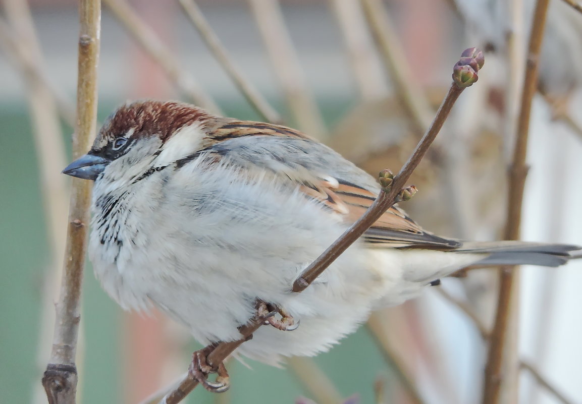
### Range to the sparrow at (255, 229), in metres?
0.282 m.

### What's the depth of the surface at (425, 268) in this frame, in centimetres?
30.6 cm.

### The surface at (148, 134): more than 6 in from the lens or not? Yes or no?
Yes.

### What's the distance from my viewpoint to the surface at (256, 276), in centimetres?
28.0 cm.

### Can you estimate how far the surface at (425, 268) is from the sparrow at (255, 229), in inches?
2.2 in.

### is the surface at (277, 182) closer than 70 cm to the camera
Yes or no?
Yes.

